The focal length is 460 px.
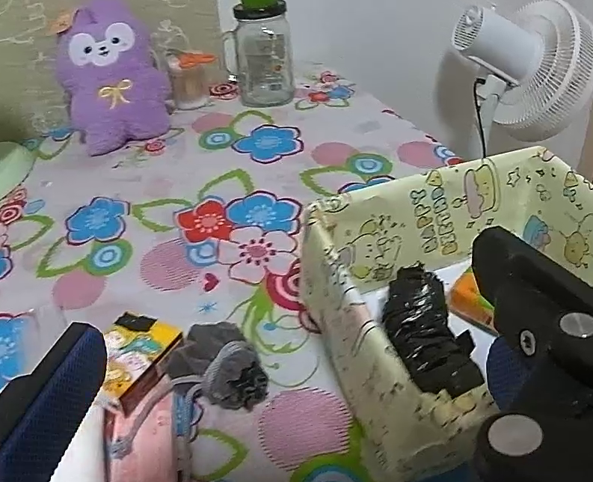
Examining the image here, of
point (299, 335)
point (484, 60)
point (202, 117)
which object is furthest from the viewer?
point (484, 60)

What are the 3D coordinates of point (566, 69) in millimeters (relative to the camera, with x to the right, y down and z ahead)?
(460, -279, 643)

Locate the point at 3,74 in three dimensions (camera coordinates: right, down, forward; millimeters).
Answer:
(-446, -241, 560)

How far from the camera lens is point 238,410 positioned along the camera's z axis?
0.284 m

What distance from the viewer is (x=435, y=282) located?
0.291 metres

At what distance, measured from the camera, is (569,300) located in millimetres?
79

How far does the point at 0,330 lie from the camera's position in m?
0.338

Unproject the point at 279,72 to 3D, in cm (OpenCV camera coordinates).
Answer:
(-2.3, -22.7, 59.7)

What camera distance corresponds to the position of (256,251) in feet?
1.303

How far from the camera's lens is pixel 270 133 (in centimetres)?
56.1

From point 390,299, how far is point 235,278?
13.7 centimetres

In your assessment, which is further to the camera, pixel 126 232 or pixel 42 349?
pixel 126 232

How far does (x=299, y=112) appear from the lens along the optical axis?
1.977ft

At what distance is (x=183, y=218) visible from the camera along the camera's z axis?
1.446 ft

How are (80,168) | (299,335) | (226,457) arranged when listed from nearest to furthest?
(226,457) → (299,335) → (80,168)

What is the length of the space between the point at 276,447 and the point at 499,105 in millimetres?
763

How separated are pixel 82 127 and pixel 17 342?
324 millimetres

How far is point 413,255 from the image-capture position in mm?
321

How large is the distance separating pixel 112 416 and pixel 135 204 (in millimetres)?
252

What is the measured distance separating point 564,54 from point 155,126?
26.66 inches

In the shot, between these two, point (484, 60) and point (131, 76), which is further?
point (484, 60)

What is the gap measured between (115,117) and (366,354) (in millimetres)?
475

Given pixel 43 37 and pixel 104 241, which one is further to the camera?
pixel 43 37
